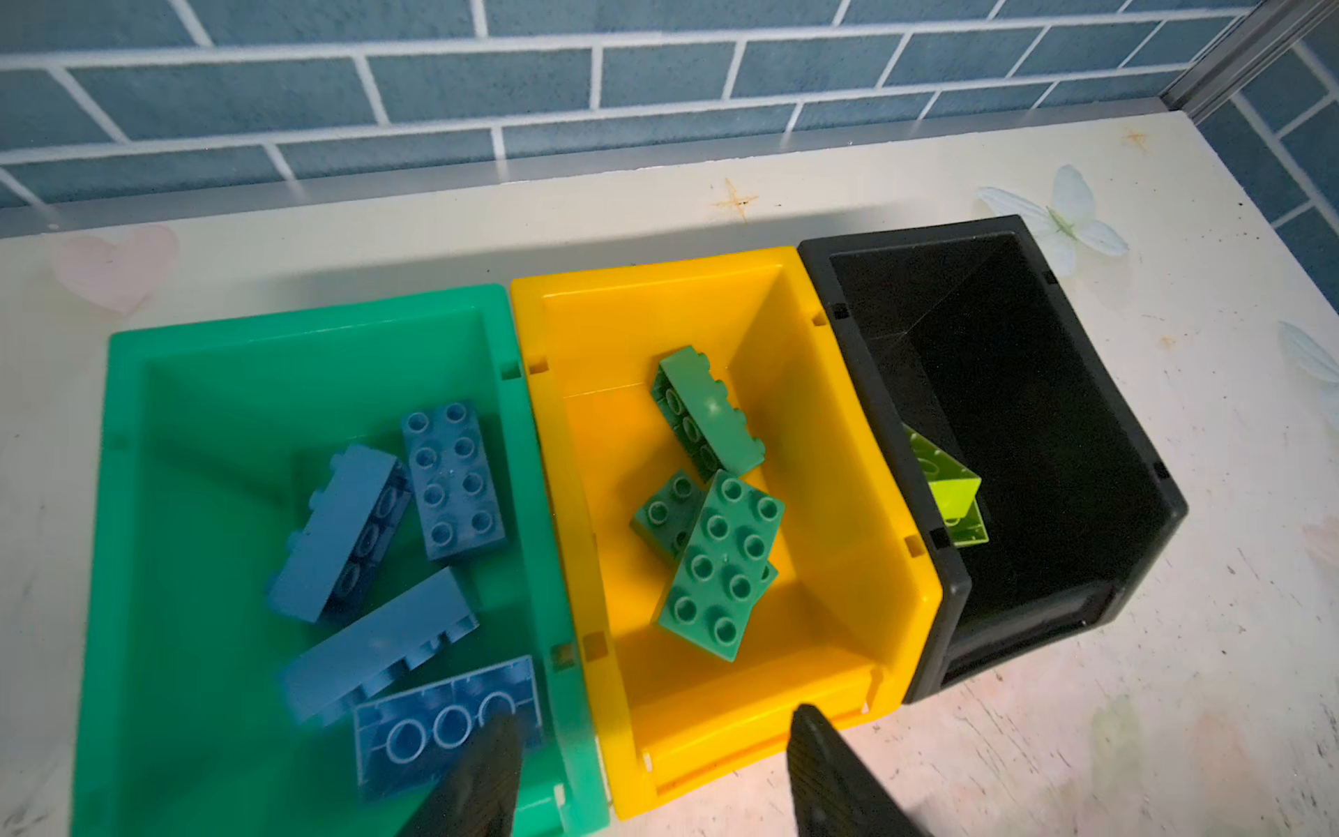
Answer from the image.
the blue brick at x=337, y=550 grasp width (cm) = 3
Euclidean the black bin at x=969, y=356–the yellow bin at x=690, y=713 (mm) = 224
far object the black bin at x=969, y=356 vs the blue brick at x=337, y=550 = black bin
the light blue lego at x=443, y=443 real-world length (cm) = 6
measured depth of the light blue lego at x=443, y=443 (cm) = 21
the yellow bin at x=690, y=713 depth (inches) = 7
